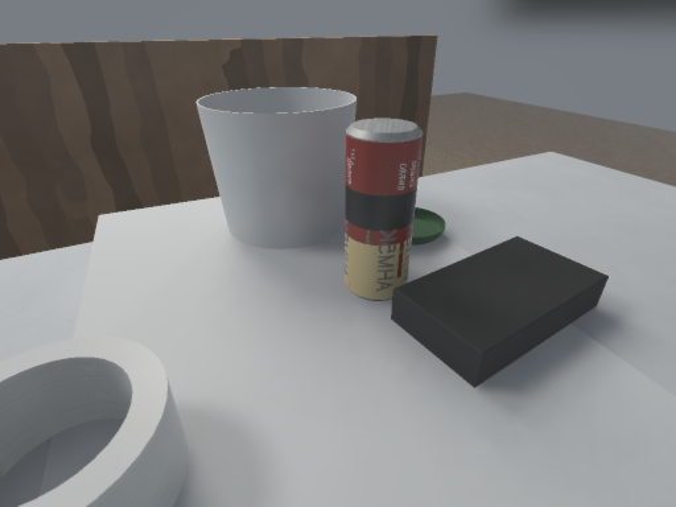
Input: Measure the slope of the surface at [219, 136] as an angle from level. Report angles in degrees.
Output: 85
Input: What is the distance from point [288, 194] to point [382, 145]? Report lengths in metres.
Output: 0.131
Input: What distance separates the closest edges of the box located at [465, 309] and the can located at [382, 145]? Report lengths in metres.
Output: 0.016
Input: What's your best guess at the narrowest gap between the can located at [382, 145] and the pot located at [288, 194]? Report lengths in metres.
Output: 0.054
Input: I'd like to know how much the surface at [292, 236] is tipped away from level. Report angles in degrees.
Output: 85
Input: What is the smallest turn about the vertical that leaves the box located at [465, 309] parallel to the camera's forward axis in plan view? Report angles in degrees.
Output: 56
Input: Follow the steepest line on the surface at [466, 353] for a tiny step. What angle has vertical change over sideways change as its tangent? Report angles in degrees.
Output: 89
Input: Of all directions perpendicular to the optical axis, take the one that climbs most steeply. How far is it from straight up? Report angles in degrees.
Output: 30
